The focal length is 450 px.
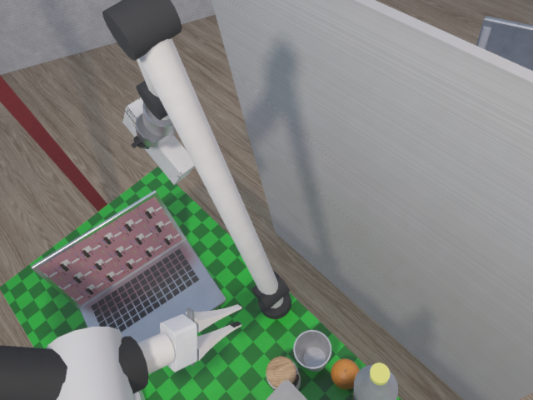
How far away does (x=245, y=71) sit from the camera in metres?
1.307

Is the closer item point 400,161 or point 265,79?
point 400,161

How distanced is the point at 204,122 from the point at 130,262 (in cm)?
65.8

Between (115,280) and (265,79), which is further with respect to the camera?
(265,79)

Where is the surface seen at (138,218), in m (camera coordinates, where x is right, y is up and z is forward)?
(-0.309, -0.045, 1.090)

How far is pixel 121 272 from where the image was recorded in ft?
3.795

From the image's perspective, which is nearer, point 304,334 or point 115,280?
point 304,334

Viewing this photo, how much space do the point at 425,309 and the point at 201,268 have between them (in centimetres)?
75.2

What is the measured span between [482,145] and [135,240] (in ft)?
2.635

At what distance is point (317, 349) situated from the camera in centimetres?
101.9

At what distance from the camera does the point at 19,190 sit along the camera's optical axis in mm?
2654

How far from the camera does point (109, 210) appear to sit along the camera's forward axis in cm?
132.3

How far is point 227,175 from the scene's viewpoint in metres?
0.700

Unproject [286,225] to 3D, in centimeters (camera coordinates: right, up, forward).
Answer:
(8.8, -11.4, 202.2)

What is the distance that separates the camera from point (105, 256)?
1.101 metres

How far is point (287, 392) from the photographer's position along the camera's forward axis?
0.791 meters

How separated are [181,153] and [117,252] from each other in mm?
342
